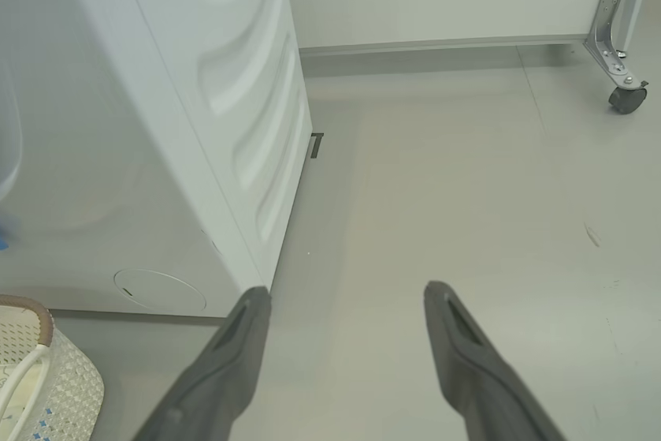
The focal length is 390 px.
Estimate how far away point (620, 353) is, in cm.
46.7
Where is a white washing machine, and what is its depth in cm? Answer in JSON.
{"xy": [159, 159], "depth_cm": 30.2}
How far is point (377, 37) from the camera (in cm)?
82.3
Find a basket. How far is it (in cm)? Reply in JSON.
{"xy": [42, 325], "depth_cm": 39.3}
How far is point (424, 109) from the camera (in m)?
0.805
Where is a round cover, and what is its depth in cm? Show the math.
Location: (157, 289)
Edges: (114, 276), (204, 306)
Apparent size = sqrt((204 - 114)^2 + (306 - 276)^2) = 95 px
Actual size ≈ 10.9 cm
Depth = focal length * actual size / apparent size = 390 * 10.9 / 95 = 44.7 cm
